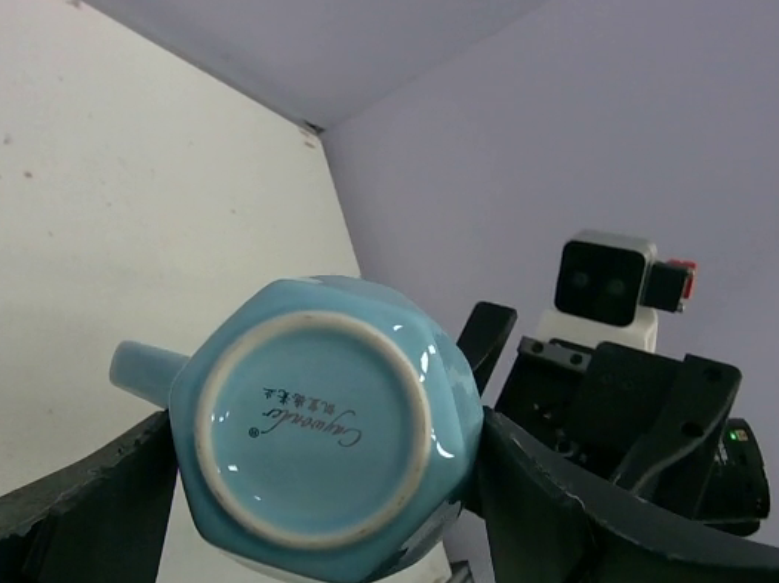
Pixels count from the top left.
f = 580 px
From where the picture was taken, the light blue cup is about 0.117 m away.
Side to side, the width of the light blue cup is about 0.067 m.
